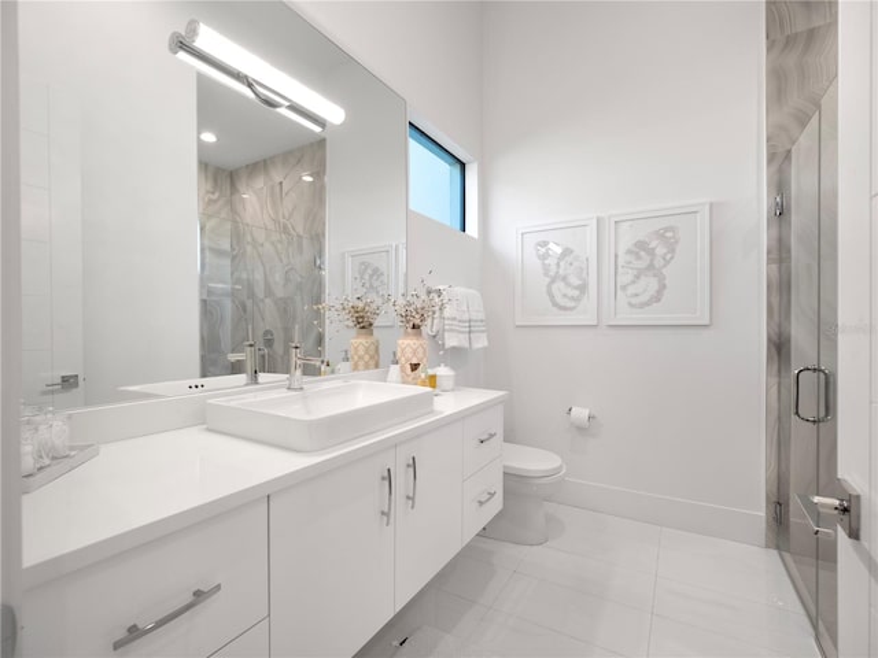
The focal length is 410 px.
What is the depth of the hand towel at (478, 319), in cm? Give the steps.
Opposite edges: (475, 289), (479, 349)
Real size ~ 34.6 cm
Apparent size = sqrt((479 - 475)**2 + (349 - 289)**2) = 60 px
Distance from the camera = focal length * real size / apparent size = 410 * 34.6 / 60 = 236.4 cm
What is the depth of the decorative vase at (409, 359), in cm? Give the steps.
Opposite edges: (413, 328), (413, 384)
Real size ~ 24.8 cm
Apparent size = 384 - 328 = 56 px
Distance from the camera = focal length * real size / apparent size = 410 * 24.8 / 56 = 181.6 cm
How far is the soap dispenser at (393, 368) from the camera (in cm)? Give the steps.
Opposite edges: (394, 350), (394, 383)
Real size ~ 14.2 cm
Apparent size = 383 - 350 = 33 px
Distance from the camera = focal length * real size / apparent size = 410 * 14.2 / 33 = 176.4 cm
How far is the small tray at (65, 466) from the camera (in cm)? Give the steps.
Opposite edges: (22, 489), (97, 445)
Real size ~ 16.9 cm
Apparent size = sqrt((97 - 22)**2 + (489 - 445)**2) = 87 px
Distance from the camera = focal length * real size / apparent size = 410 * 16.9 / 87 = 79.6 cm
